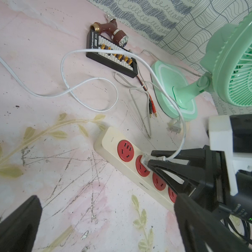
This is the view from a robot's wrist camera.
(1) Quick one: lateral offset from the jaws to the white plug at (x=145, y=158)? Tell me briefly.
Solution: 0.068 m to the right, roughly.
(2) How far away along the pointing direction is the white plug at (x=145, y=158) from the gripper fingertips? Tell me briefly.
Solution: 0.141 m from the fingertips.
(3) Please estimate the fingertips' distance from the cream power strip at (x=109, y=137). Answer in a sentence.
Solution: It's 0.155 m.
